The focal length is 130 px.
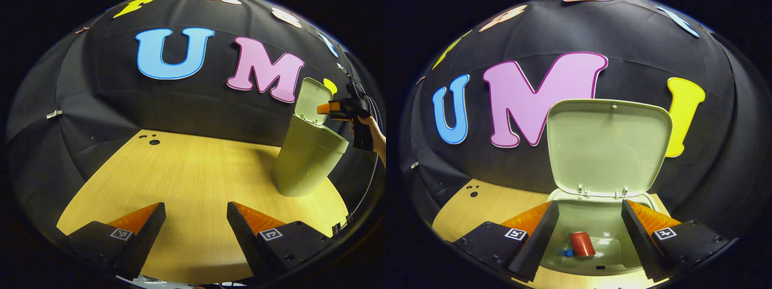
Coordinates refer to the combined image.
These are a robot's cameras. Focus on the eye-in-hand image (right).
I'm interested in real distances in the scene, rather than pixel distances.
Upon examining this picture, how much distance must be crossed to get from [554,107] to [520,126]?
208 millimetres

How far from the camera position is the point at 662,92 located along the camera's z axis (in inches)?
10.35

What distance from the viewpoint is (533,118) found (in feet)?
1.05

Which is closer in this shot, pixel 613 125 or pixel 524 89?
pixel 613 125

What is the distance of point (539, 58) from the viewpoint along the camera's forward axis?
0.785 ft

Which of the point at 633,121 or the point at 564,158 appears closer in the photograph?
the point at 633,121

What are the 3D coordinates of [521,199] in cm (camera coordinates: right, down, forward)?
(-27.9, 29.1, 52.5)

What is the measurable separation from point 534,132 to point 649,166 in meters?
0.29

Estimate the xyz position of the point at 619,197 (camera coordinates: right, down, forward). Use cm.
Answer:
(7.2, 11.0, 21.1)

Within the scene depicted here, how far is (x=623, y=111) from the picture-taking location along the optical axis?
16.3 centimetres

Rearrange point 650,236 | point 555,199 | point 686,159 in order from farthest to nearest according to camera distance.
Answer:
point 686,159 > point 555,199 > point 650,236

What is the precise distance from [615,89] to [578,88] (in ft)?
0.29

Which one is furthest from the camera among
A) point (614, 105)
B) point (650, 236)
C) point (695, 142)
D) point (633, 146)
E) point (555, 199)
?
point (695, 142)

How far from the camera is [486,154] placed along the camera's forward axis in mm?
403

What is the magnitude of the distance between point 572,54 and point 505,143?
345mm

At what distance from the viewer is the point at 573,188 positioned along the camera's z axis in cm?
22.3

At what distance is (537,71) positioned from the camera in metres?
0.26

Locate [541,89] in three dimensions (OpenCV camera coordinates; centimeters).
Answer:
(-9.2, -15.3, 27.9)

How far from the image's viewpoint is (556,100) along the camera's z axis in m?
0.29

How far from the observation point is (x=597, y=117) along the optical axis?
171 millimetres

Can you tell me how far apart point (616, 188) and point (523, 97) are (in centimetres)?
31.7

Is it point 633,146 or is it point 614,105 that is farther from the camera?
point 633,146

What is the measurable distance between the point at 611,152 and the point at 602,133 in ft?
0.12
